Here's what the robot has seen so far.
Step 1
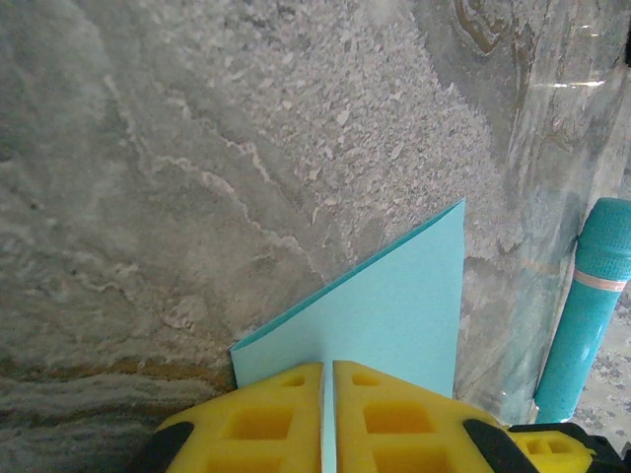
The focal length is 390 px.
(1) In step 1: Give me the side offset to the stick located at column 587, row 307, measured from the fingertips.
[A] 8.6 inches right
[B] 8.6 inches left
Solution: A
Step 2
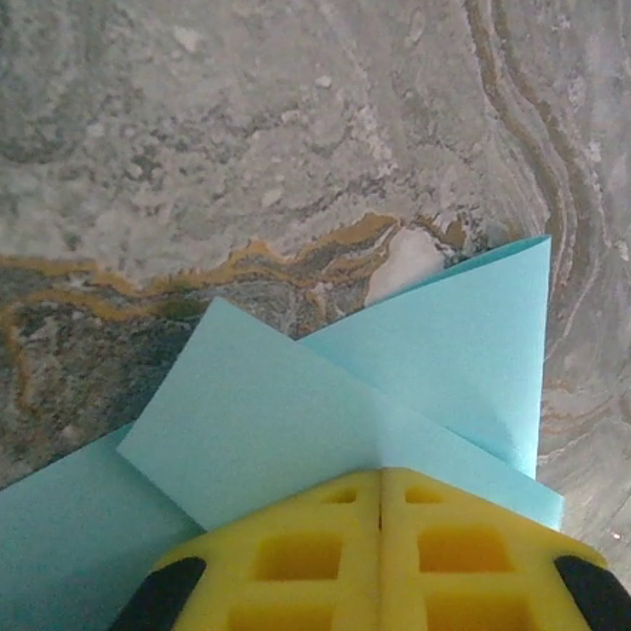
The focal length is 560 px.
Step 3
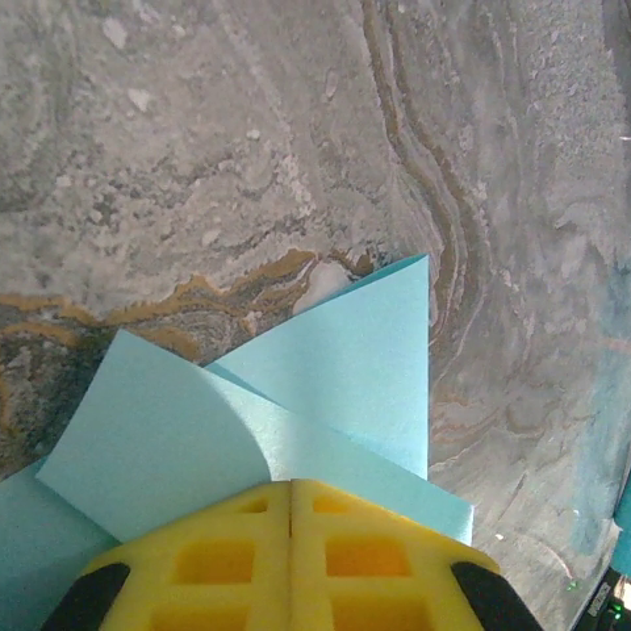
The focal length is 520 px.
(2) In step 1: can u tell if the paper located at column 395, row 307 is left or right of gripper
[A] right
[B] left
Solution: A
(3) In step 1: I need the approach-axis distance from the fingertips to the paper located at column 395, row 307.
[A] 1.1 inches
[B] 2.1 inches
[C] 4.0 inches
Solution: A
